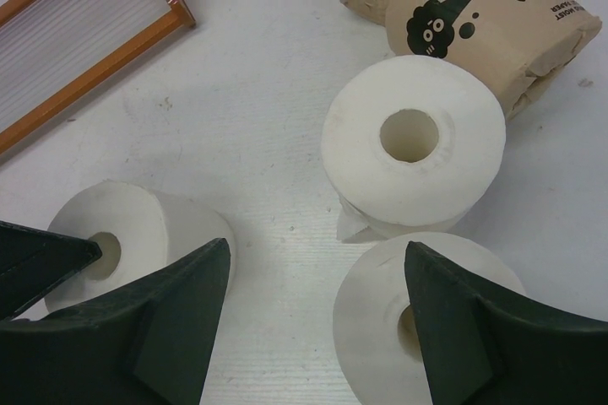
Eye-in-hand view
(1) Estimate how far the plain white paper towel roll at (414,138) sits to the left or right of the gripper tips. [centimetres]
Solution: 6.2 centimetres to the right.
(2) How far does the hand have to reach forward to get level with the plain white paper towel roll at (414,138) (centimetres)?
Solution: 10.3 centimetres.
